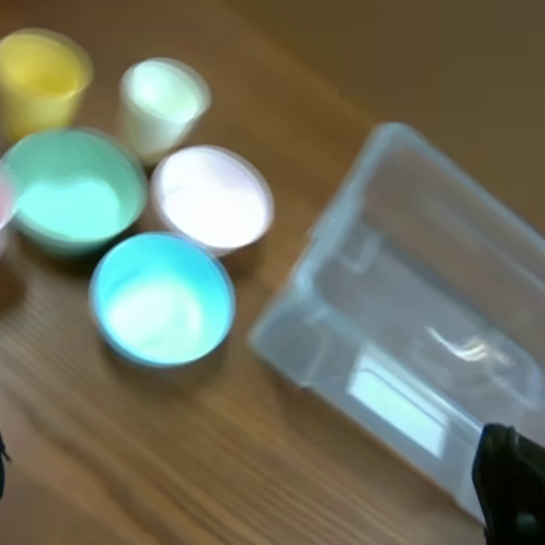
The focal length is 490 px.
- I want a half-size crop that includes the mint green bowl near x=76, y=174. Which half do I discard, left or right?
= right
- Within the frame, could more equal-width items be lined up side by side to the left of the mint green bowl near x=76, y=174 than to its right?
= no
